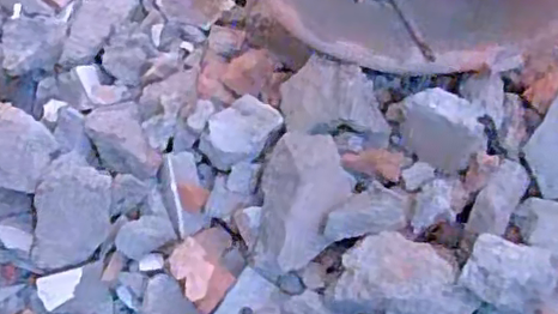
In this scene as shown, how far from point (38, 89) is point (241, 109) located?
0.158 metres

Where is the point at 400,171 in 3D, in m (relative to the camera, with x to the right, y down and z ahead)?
(0.076, 0.009, 0.454)

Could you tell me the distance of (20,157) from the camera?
1.520ft

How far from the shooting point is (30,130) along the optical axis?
47.4 centimetres

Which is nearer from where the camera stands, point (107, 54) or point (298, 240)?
point (298, 240)

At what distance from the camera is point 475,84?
46.0 centimetres

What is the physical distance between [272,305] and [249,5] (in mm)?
224

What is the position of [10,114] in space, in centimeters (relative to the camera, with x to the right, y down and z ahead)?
(-19.1, -3.0, 47.4)

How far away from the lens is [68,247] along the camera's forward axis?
451 mm

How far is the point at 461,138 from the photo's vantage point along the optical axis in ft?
1.418

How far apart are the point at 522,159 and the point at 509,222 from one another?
4.0 cm

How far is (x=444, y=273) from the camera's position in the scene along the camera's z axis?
0.416m

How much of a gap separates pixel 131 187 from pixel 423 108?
0.197 meters

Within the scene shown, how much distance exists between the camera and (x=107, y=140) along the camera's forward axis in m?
0.467

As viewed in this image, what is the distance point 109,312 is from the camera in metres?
0.464

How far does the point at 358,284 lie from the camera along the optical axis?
41.5cm

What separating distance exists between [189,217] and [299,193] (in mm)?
86

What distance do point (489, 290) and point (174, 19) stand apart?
29.0 centimetres

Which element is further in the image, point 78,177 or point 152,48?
point 152,48

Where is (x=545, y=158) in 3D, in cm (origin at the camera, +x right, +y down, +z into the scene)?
(16.3, 0.0, 45.4)

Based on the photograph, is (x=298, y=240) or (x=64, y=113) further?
(x=64, y=113)
